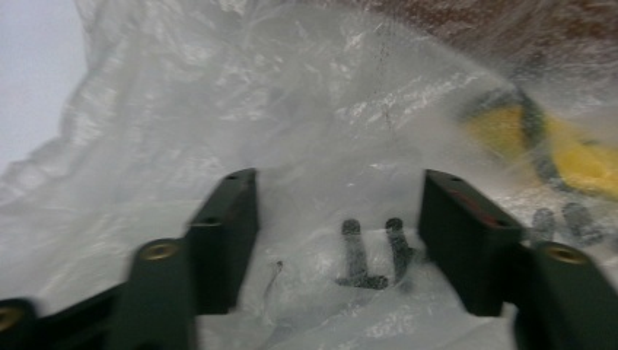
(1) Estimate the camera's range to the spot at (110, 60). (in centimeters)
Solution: 12.4 cm
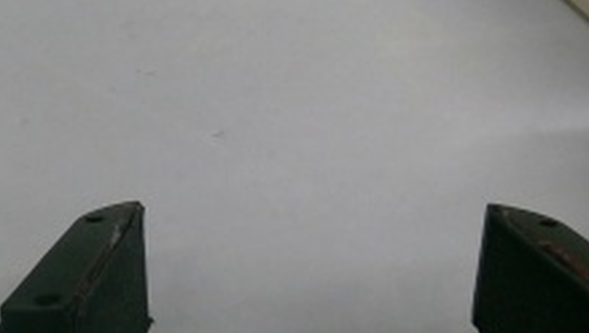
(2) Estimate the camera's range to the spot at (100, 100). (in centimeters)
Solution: 16.2 cm
